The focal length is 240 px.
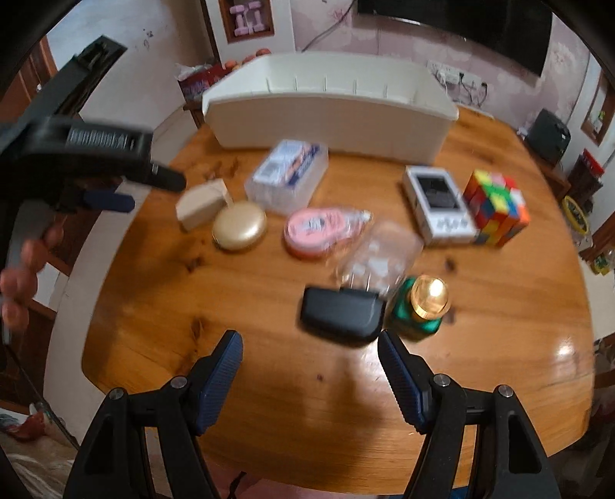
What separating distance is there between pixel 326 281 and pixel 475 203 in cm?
16.3

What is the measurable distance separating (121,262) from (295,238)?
215 mm

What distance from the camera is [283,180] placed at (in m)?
0.201

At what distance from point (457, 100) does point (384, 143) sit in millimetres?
1323

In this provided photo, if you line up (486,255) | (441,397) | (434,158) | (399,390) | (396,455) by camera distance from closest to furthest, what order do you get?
(441,397) → (399,390) → (396,455) → (486,255) → (434,158)

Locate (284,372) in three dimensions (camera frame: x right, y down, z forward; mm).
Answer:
(-19, 74, 162)

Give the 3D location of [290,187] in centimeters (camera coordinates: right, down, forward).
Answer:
(-1.8, -7.3, 19.7)

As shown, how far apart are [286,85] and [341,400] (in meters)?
0.509

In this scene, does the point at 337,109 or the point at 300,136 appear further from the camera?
the point at 300,136

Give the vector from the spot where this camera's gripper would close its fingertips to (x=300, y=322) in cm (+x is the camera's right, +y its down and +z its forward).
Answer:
(-0.9, 0.3, 4.9)

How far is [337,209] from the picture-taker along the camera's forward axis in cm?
20.4

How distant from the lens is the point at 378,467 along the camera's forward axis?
124 mm

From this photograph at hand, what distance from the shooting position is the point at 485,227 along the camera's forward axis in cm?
17.2

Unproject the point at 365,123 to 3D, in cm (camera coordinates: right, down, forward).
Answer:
(5.8, -15.6, 21.1)

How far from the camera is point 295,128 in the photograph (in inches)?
9.30

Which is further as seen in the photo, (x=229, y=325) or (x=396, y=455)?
(x=229, y=325)

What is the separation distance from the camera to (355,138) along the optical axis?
23.3 cm

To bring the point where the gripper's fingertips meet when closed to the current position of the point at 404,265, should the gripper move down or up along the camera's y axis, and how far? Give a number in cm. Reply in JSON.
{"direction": "up", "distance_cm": 4.1}

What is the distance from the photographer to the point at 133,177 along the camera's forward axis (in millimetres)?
102

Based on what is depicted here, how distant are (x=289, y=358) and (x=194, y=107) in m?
1.206

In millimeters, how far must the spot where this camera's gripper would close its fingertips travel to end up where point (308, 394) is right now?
57

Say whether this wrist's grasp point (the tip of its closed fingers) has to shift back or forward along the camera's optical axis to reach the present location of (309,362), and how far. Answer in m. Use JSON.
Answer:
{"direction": "forward", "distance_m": 0.035}

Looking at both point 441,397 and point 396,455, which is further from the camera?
point 396,455

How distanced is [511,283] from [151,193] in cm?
45.2

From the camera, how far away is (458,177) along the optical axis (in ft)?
0.793

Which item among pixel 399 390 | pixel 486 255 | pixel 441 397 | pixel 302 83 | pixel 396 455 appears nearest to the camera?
pixel 441 397

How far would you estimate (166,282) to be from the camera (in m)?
0.201
